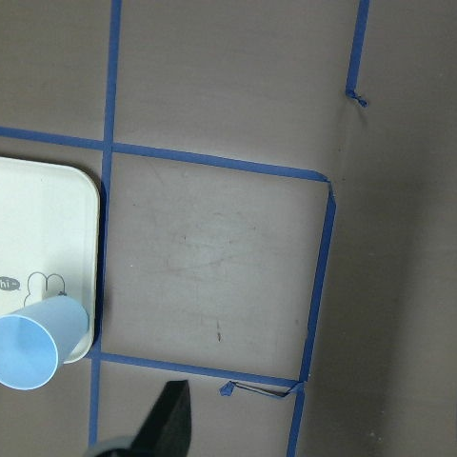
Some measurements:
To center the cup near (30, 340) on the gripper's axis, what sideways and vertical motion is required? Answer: 29.9 cm left and 9.6 cm down
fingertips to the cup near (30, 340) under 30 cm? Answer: no
